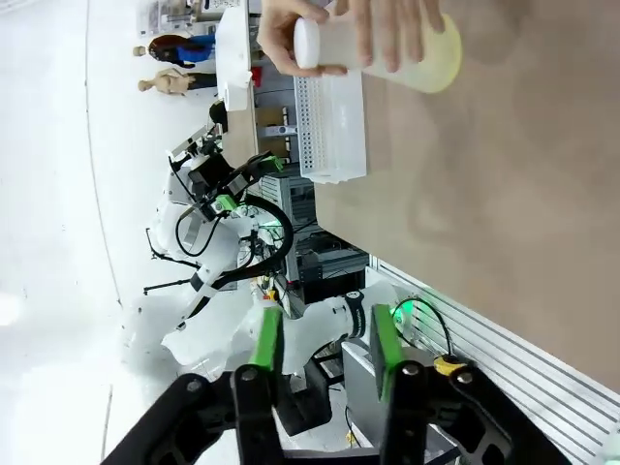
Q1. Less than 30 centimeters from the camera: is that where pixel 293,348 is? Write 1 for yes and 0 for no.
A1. 0

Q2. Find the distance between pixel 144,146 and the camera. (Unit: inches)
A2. 157.7 inches

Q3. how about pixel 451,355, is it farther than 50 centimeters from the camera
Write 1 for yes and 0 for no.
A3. 1

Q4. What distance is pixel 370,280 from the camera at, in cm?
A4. 100.9 centimeters

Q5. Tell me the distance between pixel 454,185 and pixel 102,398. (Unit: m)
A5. 4.326 meters

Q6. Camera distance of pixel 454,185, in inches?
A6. 19.3 inches

